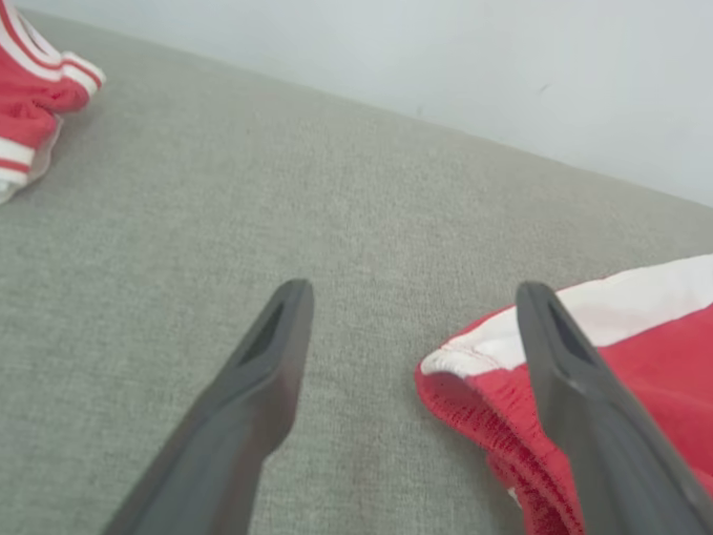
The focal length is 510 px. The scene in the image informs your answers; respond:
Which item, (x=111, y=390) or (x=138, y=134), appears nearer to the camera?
(x=111, y=390)

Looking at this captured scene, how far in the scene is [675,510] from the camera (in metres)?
0.058

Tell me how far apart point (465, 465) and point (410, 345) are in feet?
0.168

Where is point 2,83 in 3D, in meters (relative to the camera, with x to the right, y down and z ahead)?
(-0.147, -0.076, 0.220)

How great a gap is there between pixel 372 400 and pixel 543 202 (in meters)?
0.204

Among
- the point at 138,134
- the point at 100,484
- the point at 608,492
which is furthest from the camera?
the point at 138,134

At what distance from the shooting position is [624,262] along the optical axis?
0.967 feet

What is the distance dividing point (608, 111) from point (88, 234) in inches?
21.14

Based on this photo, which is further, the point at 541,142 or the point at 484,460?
the point at 541,142

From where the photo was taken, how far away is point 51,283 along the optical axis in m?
0.188

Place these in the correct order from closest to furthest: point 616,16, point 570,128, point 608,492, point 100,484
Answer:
1. point 608,492
2. point 100,484
3. point 616,16
4. point 570,128

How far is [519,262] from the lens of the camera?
0.264 meters

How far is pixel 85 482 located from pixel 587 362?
0.456ft

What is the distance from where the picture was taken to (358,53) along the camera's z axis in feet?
1.714

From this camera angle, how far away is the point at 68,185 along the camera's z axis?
0.734 ft

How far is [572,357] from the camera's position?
83mm

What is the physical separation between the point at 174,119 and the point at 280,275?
4.94 inches

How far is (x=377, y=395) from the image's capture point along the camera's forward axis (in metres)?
0.185

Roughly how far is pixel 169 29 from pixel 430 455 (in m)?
0.502

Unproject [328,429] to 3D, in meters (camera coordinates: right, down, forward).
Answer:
(-0.009, 0.055, 0.172)

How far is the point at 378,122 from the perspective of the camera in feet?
1.148

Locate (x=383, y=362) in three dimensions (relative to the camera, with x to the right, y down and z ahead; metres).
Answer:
(0.011, 0.037, 0.196)
